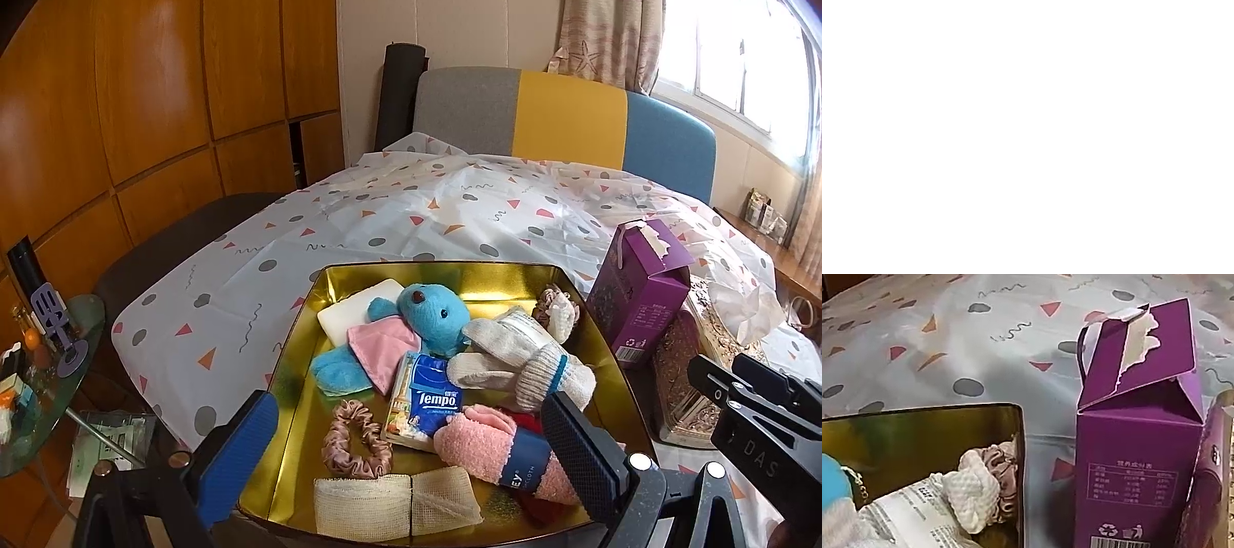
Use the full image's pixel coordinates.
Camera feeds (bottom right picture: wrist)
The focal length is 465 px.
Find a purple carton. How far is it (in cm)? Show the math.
Location: (1138, 462)
Endpoints: (1076, 433), (1203, 436)
Span in pixels = sqrt((1203 - 1076)^2 + (436 - 433)^2) = 127 px
Real span: about 5.9 cm
Depth = focal length * real span / span in pixels = 465 * 5.9 / 127 = 21.6 cm
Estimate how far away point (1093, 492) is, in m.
0.238
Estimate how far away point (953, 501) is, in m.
0.251
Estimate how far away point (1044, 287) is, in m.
0.597
